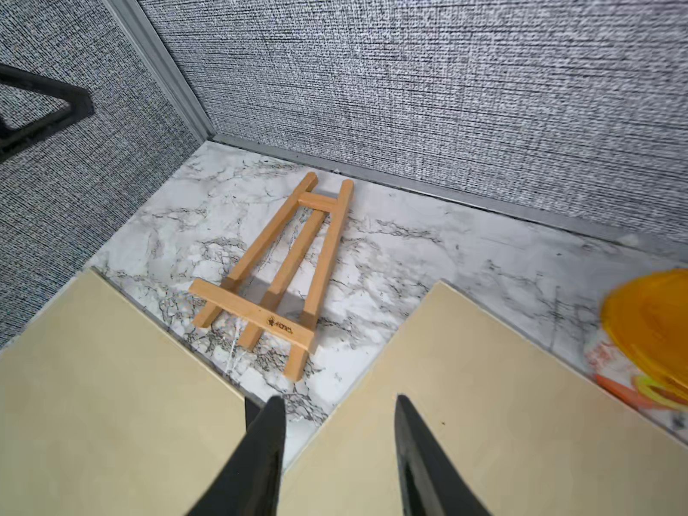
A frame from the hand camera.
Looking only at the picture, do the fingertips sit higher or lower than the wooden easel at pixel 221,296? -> Lower
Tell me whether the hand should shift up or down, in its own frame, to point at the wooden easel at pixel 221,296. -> down
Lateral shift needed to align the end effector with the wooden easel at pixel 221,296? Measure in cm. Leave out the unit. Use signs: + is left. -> 15.7
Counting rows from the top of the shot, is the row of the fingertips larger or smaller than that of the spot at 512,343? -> Larger
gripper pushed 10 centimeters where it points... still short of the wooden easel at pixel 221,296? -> Yes
